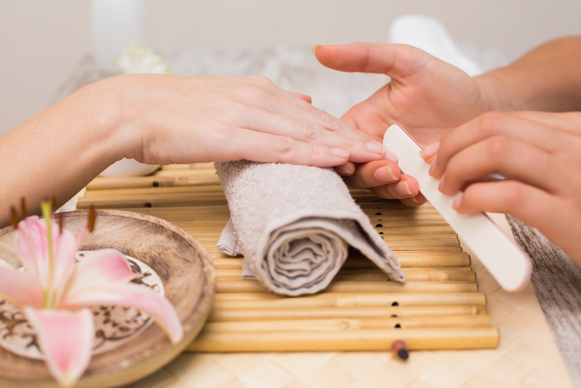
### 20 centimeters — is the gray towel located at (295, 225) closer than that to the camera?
No.

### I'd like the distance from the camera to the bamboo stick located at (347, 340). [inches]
Close to 16.3 inches.

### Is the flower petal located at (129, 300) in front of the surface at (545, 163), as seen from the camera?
Yes.

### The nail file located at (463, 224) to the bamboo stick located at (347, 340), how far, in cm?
roughly 11.2 centimeters

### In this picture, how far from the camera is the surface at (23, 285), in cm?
Somewhere near 37.3 centimeters.

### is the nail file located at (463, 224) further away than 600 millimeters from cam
No.

